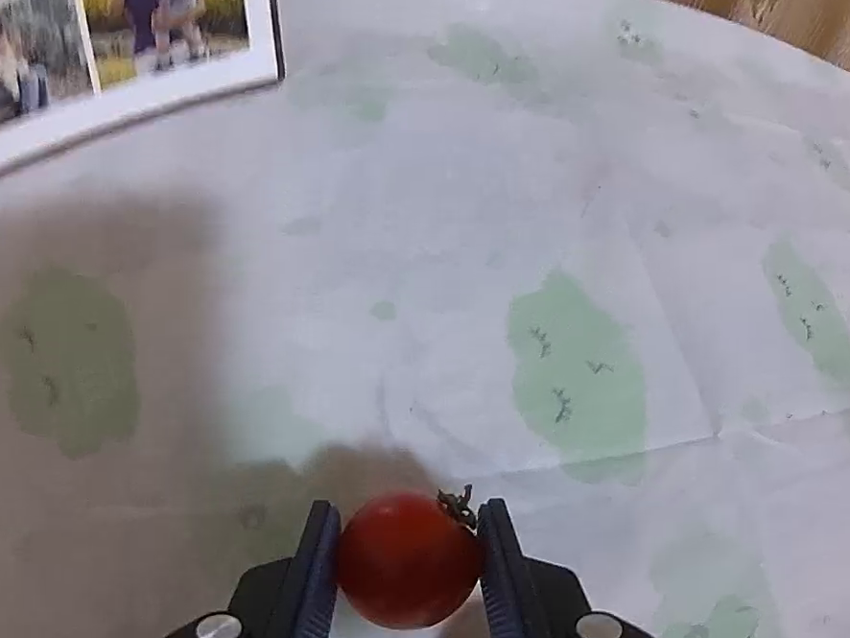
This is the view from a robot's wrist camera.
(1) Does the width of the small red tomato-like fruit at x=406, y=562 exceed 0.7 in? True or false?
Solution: True
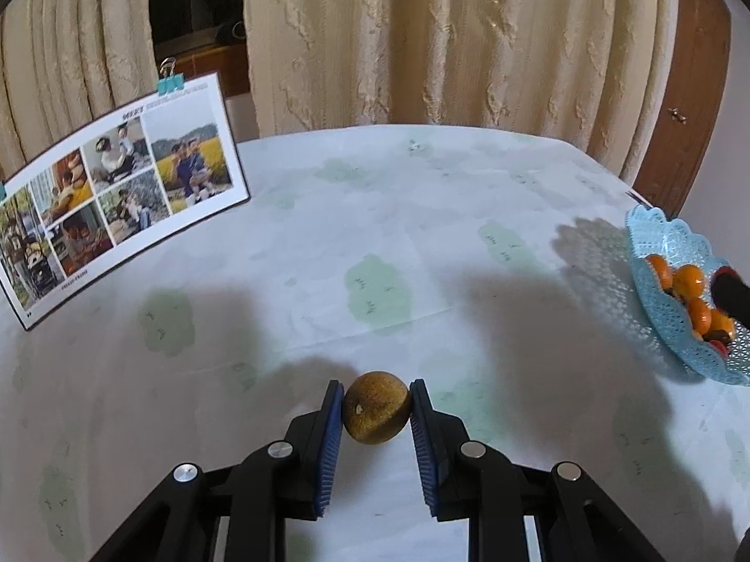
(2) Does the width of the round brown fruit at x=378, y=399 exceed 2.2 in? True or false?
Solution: False
